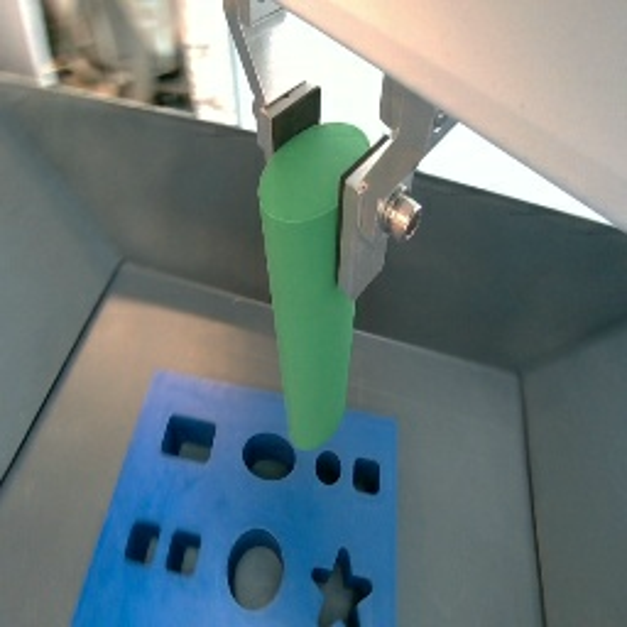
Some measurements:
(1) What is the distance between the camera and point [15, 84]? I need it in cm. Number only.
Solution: 38.6
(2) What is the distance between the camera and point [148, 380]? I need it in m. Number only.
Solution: 0.407
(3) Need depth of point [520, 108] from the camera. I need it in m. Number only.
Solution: 0.063
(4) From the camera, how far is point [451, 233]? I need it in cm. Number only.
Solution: 37.3
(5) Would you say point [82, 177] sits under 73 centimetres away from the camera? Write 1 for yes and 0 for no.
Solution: 1
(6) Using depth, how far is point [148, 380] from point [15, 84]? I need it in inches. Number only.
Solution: 10.4
